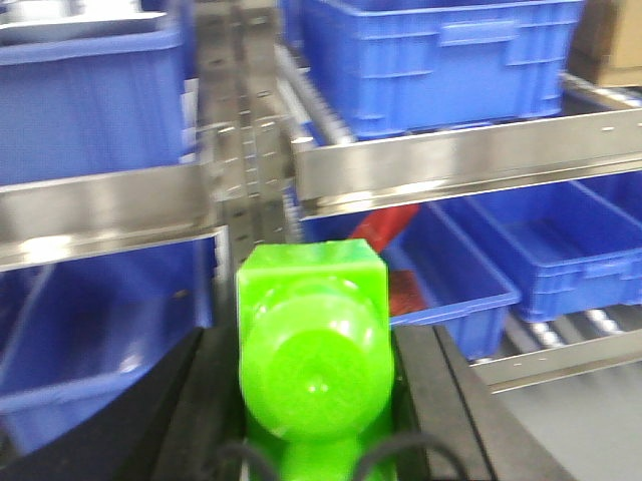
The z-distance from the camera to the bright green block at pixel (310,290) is 10.0 cm.
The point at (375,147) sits 65.7 cm from the camera.
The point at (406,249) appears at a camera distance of 137.7 cm.
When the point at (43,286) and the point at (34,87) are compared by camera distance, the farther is the point at (43,286).
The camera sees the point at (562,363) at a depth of 116.6 cm.
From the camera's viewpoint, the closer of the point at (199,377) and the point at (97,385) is the point at (199,377).
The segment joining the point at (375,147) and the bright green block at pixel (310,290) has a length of 57.5 cm.
